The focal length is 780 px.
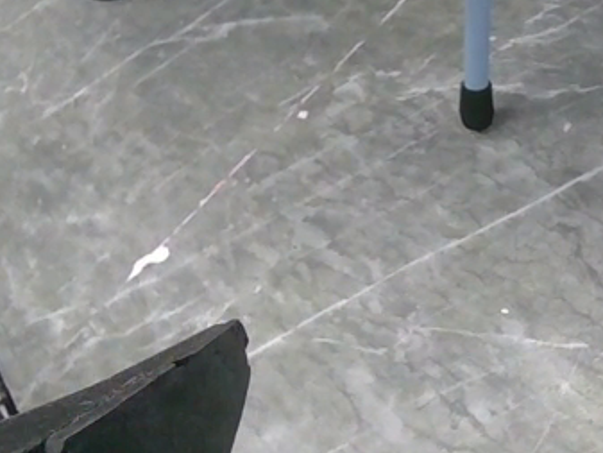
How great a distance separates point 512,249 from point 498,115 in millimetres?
86

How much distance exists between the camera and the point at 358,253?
17.38 inches

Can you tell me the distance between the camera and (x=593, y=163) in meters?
0.384

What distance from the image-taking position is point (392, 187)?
449 millimetres

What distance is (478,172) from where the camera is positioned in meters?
0.421

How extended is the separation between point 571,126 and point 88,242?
33.5cm

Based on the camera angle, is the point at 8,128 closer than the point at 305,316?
No

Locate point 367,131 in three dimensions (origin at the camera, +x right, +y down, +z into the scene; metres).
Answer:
(0.041, -0.058, 0.479)

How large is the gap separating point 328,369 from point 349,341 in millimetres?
19

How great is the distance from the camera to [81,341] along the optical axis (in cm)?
52.9

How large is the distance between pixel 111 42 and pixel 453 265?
0.377m

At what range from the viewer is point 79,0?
713 millimetres

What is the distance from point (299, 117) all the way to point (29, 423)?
421 mm

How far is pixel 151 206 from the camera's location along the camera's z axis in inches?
21.72

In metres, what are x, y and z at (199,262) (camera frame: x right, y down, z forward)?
(-0.059, 0.022, 0.505)

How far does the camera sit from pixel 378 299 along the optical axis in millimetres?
421

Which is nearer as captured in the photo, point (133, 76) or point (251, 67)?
point (251, 67)

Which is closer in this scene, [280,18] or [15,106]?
[280,18]

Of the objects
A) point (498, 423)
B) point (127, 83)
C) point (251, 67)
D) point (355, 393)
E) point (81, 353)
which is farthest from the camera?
point (127, 83)

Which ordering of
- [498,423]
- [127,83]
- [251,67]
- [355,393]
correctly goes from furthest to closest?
[127,83] > [251,67] > [355,393] > [498,423]

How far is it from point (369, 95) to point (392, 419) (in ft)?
0.675

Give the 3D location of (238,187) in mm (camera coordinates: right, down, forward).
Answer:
(-36, -25, 516)

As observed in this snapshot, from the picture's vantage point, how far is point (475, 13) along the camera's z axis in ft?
1.259
